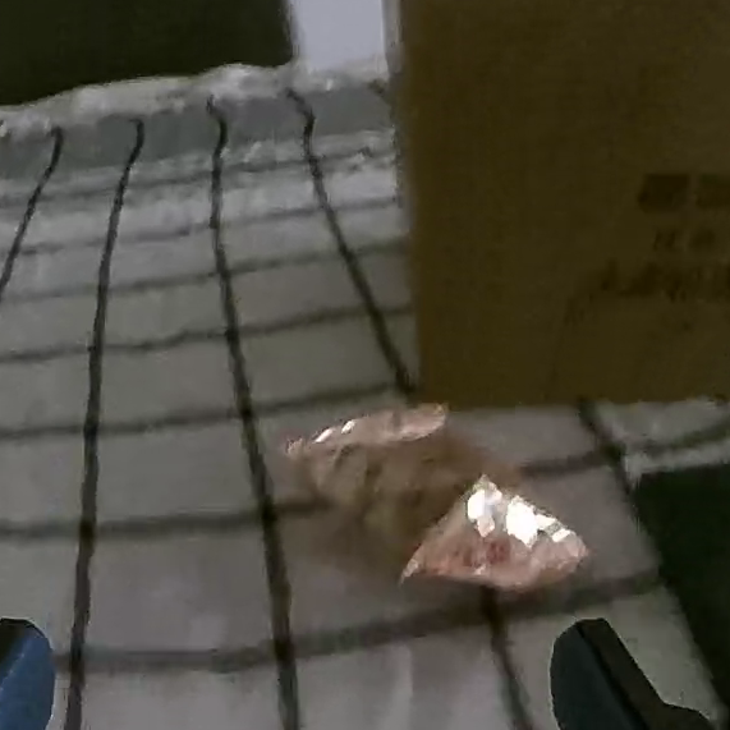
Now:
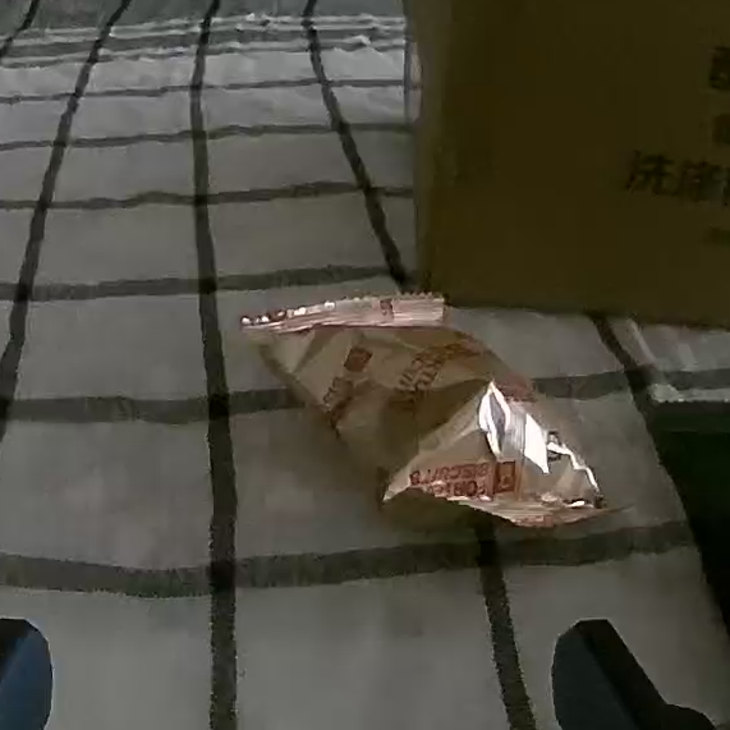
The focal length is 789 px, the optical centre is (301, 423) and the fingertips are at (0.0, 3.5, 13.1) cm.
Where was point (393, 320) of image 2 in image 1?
[400, 434]
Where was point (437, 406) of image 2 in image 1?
[437, 502]
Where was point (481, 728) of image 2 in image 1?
out of view
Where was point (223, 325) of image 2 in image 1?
[263, 446]
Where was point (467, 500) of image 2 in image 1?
[465, 574]
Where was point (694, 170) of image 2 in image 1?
[641, 275]
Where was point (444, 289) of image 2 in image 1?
[444, 398]
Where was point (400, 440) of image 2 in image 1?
[413, 529]
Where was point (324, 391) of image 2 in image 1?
[350, 497]
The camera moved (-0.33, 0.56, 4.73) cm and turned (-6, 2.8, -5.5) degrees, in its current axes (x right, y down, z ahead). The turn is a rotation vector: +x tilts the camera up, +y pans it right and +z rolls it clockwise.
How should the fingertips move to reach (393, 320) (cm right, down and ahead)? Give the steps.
In image 1: (400, 434)
Lens distortion: small
Without the rotation = (400, 434) rotated by (6, -2.8, 5.5) degrees = (364, 359)
Disparity in y = 359 - 320 = 39 px
Pixels from centre = 359 - 423 = -64 px
Depth = (focal length * move down - pixels from centre * move ahead) / disparity = (789 * 0.56 - (-64) * 4.73) / 39 = (441.84 - (-302.72)) / 39 = 744.56 / 39 = 19.1 cm
Right of the camera = (x - centre x) * depth / focal length = (393 - 301) * 19.1 / 789 = 2.2 cm
Down from the camera = (y - centre y) * depth / focal length = (320 - 423) * 19.1 / 789 = -2.5 cm
From the fingertips = (right, down, depth) - fingertips = (2.2, -2.5, 19.1) - (0.0, 3.5, 13.1) = (2.2, -6.0, 6.0) cm
Between the fingers? no
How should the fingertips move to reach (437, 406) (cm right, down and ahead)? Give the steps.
In image 1: (437, 502)
Lens distortion: small
Without the rotation = (437, 502) rotated by (6, -2.8, 5.5) degrees = (393, 430)
Disparity in x = 393 - 437 = -44 px
Pixels from centre = 393 - 301 = 92 px
Depth = (focal length * move right - pixels from centre * move ahead) / disparity = (789 * (-0.33) - 92 * 4.73) / (-44) = (-260.37 - 435.16) / (-44) = -695.53 / (-44) = 15.8 cm
Right of the camera = (x - centre x) * depth / focal length = (437 - 301) * 15.8 / 789 = 2.7 cm
Down from the camera = (y - centre y) * depth / focal length = (406 - 423) * 15.8 / 789 = -0.3 cm
From the fingertips = (right, down, depth) - fingertips = (2.7, -0.3, 15.8) - (0.0, 3.5, 13.1) = (2.7, -3.8, 2.7) cm
Between the fingers? no
